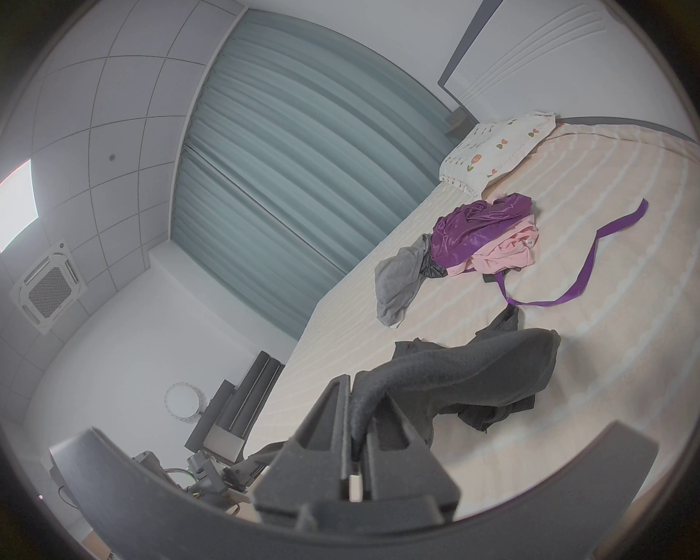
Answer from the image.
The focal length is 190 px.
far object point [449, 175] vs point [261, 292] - Point [261, 292].
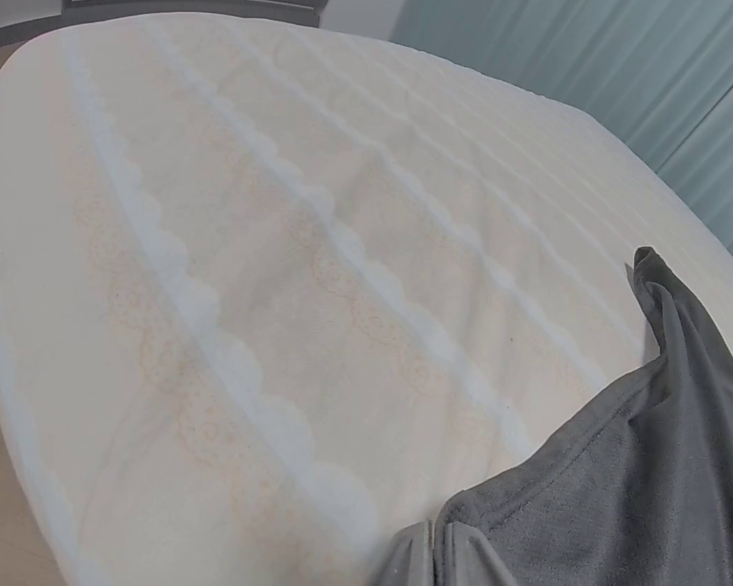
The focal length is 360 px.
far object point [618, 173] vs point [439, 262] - Point [618, 173].
